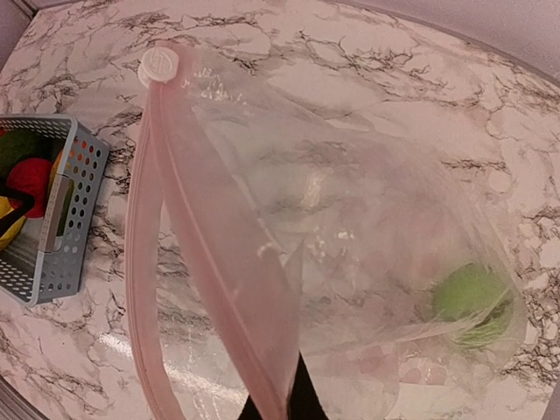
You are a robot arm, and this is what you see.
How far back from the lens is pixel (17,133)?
I'd estimate 305 mm.
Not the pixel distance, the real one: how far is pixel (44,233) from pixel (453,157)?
443 mm
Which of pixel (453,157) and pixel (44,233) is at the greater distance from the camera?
Pixel (453,157) sits farther back.
